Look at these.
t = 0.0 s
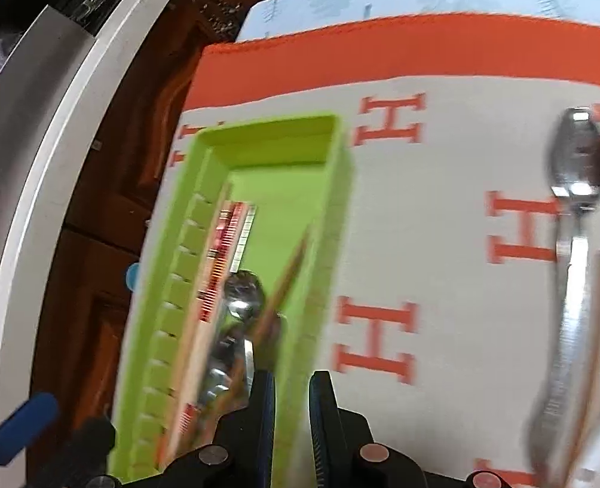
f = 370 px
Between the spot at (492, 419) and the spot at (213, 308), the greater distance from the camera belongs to the spot at (213, 308).
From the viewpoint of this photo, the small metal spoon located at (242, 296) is 8.6 inches away.
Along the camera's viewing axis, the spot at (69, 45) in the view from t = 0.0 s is 13.0 inches out.
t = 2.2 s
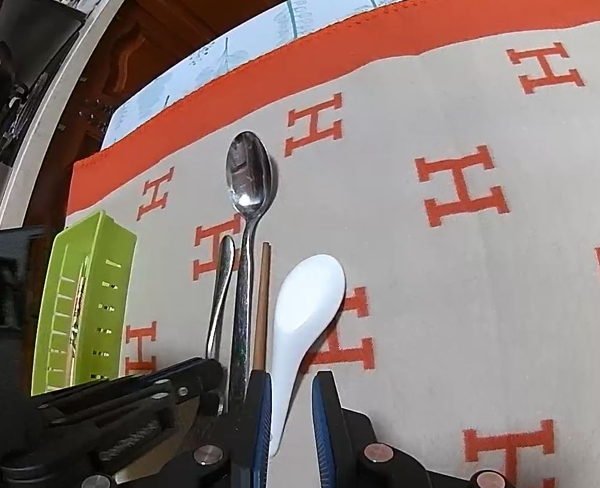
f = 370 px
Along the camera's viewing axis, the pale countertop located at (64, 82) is 21.0 inches out.
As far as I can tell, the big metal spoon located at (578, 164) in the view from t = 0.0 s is 6.4 inches from the camera.
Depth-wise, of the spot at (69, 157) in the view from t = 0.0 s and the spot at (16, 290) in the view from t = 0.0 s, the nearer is the spot at (16, 290) in the view from t = 0.0 s.
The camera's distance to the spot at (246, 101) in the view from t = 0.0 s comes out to 12.3 inches.
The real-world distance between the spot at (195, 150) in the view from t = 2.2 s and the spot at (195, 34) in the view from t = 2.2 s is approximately 30.5 inches.
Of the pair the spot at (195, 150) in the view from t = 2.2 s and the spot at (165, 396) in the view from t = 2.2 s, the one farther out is the spot at (195, 150) in the view from t = 2.2 s.
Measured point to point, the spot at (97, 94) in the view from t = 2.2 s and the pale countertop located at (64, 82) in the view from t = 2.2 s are 3.8 inches apart.
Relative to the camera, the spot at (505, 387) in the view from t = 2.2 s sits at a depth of 5.6 inches.
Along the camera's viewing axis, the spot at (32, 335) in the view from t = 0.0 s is 10.3 inches out.
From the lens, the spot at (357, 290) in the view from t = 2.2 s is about 7.8 inches away.
